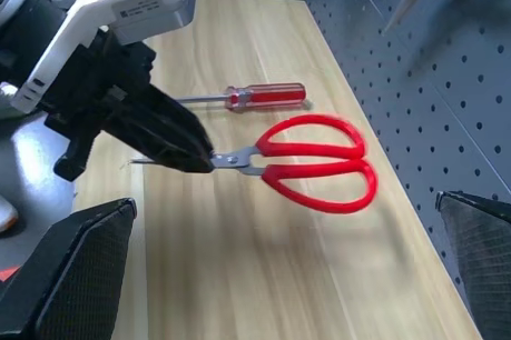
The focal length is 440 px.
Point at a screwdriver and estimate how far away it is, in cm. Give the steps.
Position in the image: (287, 95)
Endpoints: (191, 103), (305, 93)
Span in pixels = √((305 − 191)² + (103 − 93)²) = 114 px
Physical span ≈ 11.8 cm
Depth = focal length × physical span / span in pixels = 440 × 11.8 / 114 = 45.5 cm
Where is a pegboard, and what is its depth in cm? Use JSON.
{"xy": [482, 95], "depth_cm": 30.7}
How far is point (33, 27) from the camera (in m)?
0.209
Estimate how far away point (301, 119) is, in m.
0.368
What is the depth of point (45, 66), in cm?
20.7
